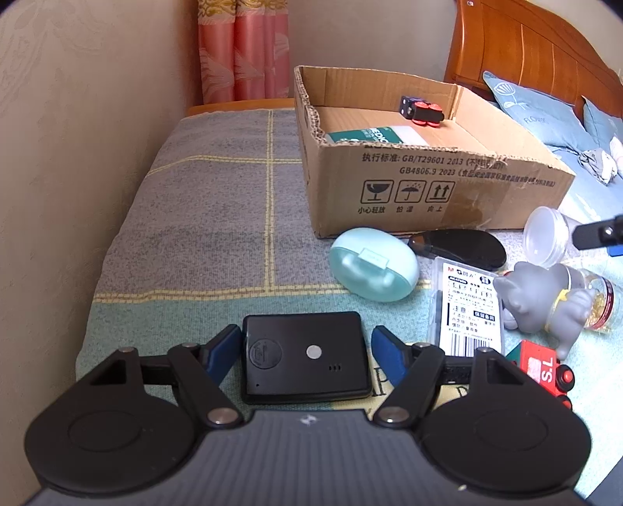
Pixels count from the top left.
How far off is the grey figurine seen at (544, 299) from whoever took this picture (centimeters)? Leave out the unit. 13.2
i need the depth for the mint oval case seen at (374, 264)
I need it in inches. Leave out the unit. 6.8
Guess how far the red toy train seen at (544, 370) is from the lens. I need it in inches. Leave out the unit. 4.6
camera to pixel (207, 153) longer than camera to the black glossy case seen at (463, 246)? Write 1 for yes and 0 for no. 1
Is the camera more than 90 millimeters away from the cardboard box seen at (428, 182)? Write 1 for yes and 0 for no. 1
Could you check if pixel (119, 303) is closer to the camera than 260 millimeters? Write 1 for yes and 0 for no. 1
